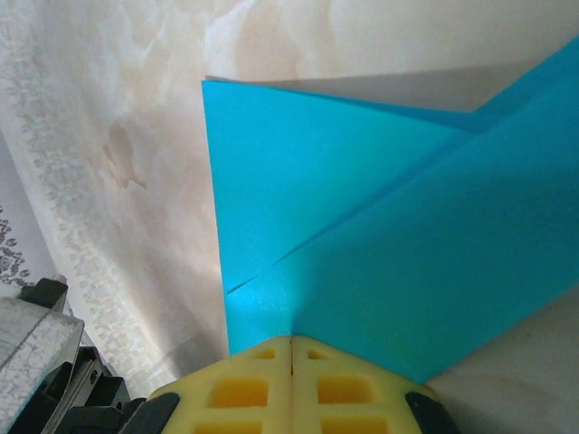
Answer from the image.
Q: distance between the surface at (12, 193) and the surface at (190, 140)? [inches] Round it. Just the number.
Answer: 26
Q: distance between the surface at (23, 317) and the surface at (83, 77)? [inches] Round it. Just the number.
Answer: 4
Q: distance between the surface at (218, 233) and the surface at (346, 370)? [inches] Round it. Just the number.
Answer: 2
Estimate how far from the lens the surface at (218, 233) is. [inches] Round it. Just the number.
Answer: 4
